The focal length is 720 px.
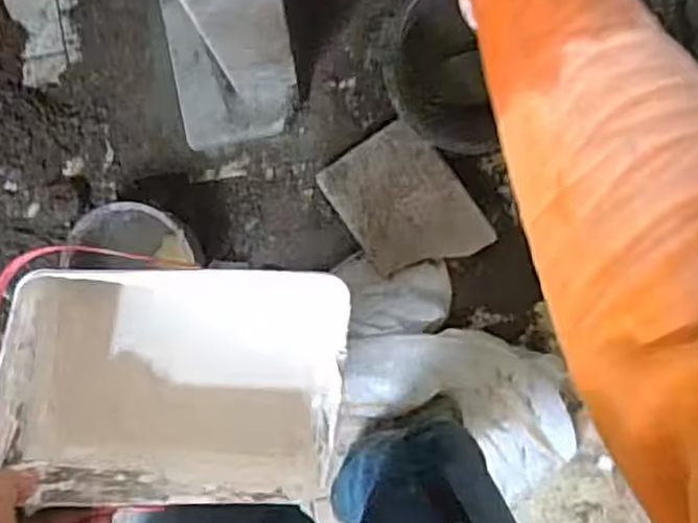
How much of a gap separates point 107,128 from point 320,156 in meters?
0.406

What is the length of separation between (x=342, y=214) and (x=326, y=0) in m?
0.390

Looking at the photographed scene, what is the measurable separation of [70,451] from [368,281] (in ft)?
2.516

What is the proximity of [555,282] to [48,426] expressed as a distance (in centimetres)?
44.7

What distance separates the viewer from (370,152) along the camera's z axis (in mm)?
1244

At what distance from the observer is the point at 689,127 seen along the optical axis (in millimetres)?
293

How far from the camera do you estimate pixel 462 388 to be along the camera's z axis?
131.9cm

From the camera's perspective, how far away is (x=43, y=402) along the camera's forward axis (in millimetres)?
592

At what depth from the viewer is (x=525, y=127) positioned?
13.60 inches

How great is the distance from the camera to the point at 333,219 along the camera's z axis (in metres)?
1.301

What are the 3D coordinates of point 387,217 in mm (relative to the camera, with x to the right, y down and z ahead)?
(58, -82, 1277)

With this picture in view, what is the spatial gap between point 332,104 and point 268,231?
26.2cm

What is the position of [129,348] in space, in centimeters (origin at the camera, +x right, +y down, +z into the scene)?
(-19.6, 7.4, 62.1)

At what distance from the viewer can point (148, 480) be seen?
531 millimetres

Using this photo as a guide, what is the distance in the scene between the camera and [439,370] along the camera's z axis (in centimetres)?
132.5

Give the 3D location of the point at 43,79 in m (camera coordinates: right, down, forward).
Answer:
(-0.589, -0.350, 1.299)

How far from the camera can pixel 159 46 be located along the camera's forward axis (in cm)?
123.7
